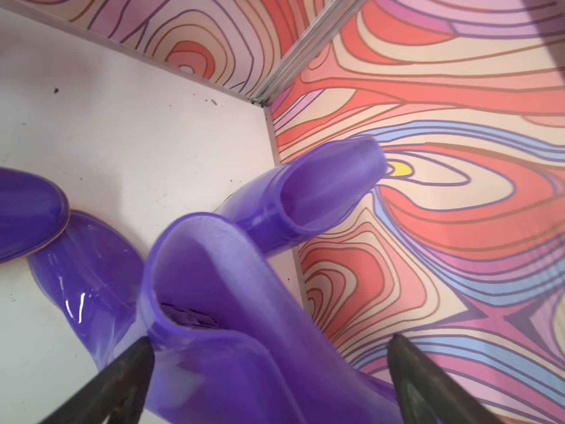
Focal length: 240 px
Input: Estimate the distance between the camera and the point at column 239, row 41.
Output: 49.3 cm
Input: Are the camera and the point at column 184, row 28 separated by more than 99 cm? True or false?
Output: False
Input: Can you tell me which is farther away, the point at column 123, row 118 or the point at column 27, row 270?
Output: The point at column 123, row 118
